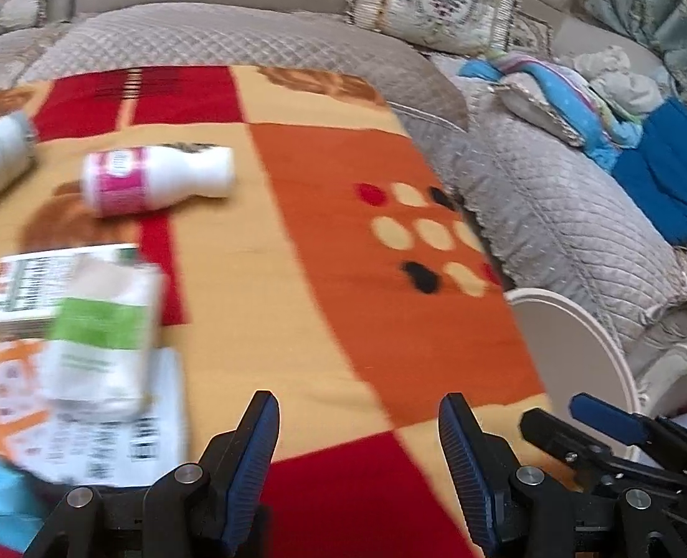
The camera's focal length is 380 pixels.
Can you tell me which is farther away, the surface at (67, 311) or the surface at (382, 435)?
surface at (382, 435)
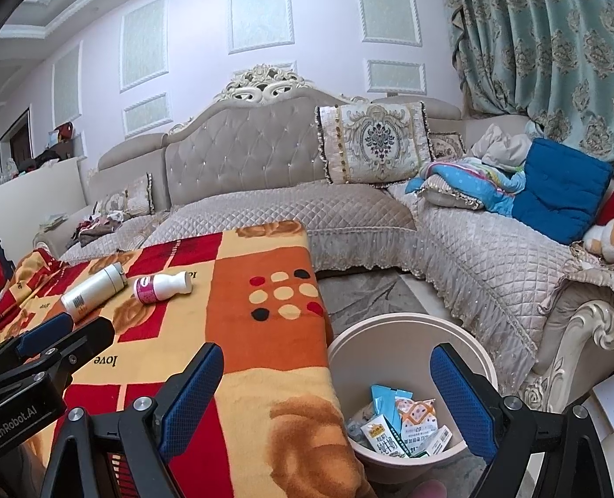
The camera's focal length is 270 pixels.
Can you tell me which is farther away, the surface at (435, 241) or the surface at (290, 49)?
surface at (290, 49)
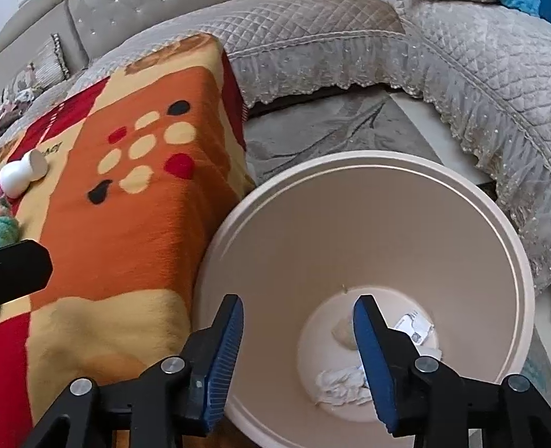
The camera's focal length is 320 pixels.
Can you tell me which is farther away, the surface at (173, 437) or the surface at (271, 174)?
surface at (271, 174)
